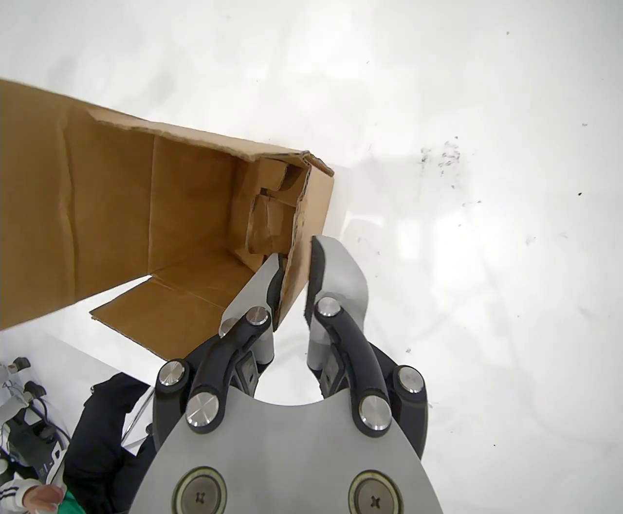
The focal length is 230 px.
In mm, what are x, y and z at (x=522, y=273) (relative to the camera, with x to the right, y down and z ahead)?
(150, 13, 145)

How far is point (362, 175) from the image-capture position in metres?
0.163

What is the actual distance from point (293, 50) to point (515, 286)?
0.225 metres

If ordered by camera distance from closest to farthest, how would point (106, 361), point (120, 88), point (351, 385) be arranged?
point (351, 385)
point (120, 88)
point (106, 361)

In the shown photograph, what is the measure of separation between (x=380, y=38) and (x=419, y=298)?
179 millimetres

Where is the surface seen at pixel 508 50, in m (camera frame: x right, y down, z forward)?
(0.129, -0.124, 0.122)

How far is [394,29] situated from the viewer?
5.44 inches

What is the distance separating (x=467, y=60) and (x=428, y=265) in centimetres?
13.3

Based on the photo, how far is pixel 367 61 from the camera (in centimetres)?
14.7

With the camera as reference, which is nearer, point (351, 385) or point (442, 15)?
point (351, 385)

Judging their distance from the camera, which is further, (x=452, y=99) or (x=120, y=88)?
(x=120, y=88)

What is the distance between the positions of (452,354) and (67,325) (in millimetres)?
432

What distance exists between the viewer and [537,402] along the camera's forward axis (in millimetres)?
155

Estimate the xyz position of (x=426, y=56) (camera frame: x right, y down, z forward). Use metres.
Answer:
(0.082, -0.126, 0.137)

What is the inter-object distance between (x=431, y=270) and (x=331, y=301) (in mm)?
114

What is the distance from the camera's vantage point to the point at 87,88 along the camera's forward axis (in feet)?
0.700

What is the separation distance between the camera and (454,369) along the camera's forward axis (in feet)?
0.558

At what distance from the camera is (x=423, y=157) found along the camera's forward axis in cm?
14.9

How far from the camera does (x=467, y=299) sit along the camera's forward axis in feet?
0.519

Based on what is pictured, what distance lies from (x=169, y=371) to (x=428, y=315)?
0.547 ft

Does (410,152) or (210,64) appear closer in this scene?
(410,152)

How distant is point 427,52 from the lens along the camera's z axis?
0.446 feet

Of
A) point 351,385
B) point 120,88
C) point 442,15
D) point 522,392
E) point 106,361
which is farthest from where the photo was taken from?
point 106,361
